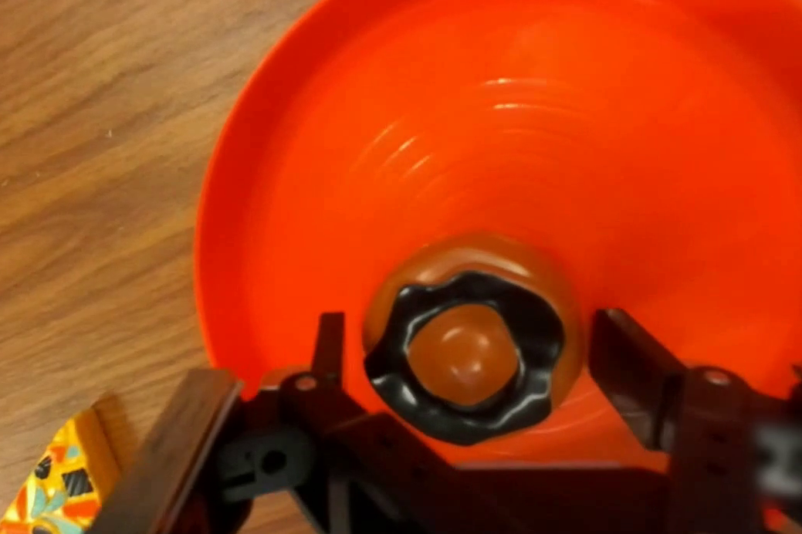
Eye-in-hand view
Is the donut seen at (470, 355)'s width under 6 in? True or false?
True
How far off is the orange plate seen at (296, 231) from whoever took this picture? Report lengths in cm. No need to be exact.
I'd say 19 cm.
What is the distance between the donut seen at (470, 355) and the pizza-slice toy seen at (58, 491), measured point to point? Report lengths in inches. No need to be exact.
~7 in
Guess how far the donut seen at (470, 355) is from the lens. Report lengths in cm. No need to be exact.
Roughly 15 cm from the viewpoint.
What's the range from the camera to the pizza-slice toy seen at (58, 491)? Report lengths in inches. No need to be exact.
8 in from the camera.
